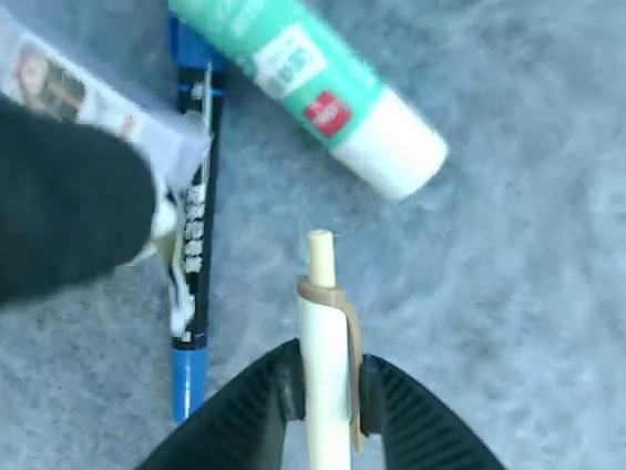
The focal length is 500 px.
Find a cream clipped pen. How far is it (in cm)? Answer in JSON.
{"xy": [320, 310], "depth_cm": 11.7}
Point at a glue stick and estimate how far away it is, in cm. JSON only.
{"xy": [308, 82], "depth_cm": 10.8}
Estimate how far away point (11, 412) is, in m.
0.157
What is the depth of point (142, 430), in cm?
16.0
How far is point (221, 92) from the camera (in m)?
0.125
